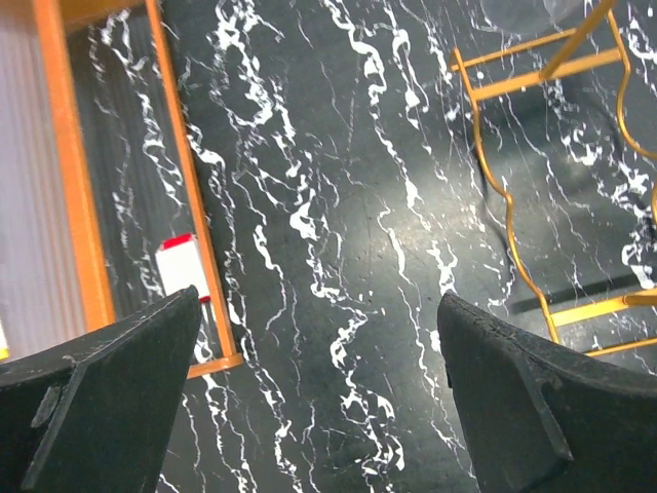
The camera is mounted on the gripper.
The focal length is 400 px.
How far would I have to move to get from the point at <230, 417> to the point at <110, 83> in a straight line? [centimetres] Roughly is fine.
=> 44 centimetres
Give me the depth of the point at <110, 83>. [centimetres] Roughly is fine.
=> 51 centimetres
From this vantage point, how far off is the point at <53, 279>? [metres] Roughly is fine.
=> 0.37 metres
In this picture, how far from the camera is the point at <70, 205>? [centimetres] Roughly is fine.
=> 32 centimetres
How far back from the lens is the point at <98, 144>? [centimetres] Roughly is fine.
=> 50 centimetres
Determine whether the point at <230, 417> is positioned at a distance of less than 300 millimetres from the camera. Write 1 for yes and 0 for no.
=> 0
